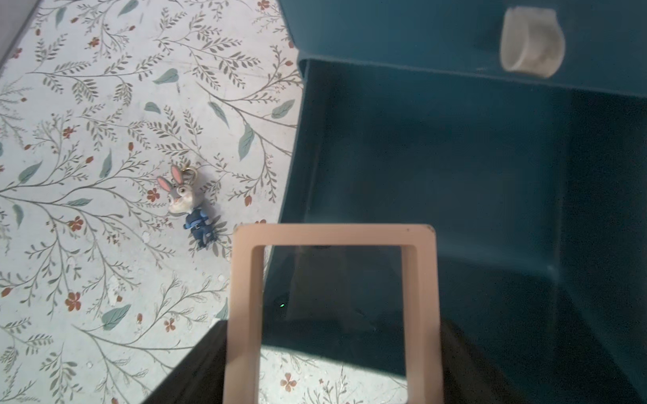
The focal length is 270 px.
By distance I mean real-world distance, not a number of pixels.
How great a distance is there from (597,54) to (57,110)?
0.498 metres

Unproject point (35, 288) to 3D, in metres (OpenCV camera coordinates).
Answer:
(-0.309, 0.086, 0.305)

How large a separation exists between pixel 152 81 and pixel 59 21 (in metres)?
0.171

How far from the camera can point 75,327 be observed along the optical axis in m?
0.293

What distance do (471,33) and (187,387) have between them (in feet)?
0.461

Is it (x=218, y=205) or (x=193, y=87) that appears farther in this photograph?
(x=193, y=87)

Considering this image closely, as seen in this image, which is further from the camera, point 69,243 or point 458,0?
point 69,243

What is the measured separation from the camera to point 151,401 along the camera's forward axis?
65 millimetres

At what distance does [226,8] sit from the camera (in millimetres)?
331

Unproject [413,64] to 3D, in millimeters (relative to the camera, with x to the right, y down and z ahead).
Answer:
(42, -60, 119)

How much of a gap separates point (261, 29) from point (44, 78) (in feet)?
0.933

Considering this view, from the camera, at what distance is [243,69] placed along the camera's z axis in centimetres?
31.5

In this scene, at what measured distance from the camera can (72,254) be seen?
30.5 centimetres

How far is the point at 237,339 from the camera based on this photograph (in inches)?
3.14

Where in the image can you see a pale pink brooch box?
(331, 323)

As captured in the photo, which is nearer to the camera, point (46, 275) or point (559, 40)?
point (559, 40)

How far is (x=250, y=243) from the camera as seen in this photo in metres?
0.085

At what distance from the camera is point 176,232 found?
0.295 meters
